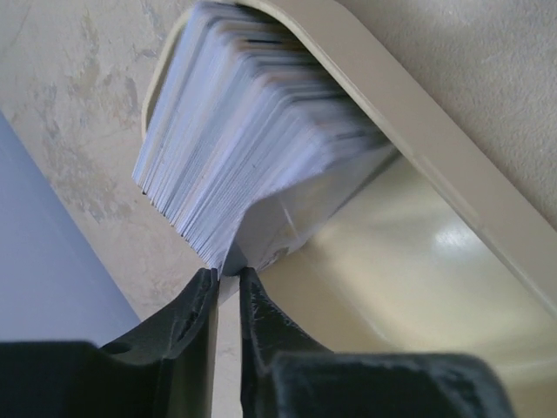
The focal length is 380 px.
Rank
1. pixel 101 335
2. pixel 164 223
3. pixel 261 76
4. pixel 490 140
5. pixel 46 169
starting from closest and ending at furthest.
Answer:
pixel 261 76 → pixel 490 140 → pixel 164 223 → pixel 46 169 → pixel 101 335

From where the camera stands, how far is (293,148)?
4.12 inches

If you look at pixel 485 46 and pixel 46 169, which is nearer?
pixel 485 46

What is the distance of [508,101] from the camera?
0.392 ft

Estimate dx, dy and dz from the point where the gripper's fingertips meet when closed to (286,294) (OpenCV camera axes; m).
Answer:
(0.023, 0.016, 0.039)

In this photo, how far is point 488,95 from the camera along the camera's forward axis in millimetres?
122

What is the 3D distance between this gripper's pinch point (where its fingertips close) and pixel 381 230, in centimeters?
6.8

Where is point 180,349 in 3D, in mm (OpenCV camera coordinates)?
(-18, 26, 68)

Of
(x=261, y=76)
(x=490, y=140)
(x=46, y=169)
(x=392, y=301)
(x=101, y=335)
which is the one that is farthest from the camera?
(x=101, y=335)

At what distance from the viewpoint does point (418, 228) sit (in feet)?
0.51

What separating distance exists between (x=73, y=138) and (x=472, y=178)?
28.4cm

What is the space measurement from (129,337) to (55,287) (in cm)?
37.9

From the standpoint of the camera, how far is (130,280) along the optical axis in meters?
0.35

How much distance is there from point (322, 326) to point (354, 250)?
0.04 meters

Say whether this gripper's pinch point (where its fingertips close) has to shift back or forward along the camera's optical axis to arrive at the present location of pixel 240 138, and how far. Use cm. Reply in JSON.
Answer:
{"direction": "back", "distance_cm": 3.5}

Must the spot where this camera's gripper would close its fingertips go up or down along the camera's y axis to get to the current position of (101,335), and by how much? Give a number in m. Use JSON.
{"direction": "down", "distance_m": 0.117}

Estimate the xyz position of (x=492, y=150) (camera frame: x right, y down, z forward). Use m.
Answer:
(0.070, -0.019, 0.128)

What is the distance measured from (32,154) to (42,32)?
0.15 m

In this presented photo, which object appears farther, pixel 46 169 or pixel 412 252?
pixel 46 169

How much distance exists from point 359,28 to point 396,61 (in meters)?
0.02

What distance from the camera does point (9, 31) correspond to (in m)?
0.27

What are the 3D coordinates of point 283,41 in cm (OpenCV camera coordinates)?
(0.1, -5.2, 11.7)

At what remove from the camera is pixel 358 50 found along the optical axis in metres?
0.12

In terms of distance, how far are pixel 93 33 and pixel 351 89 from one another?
18.4cm

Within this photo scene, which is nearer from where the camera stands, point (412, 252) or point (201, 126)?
point (201, 126)

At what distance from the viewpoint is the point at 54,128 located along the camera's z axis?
0.30 m

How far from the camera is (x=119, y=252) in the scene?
0.34 m
